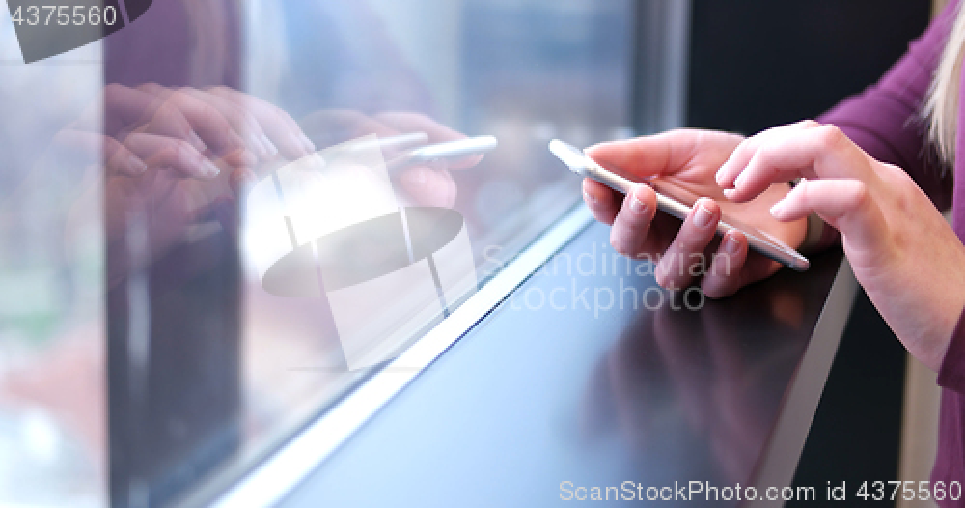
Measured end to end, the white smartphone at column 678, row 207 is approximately 14 cm.
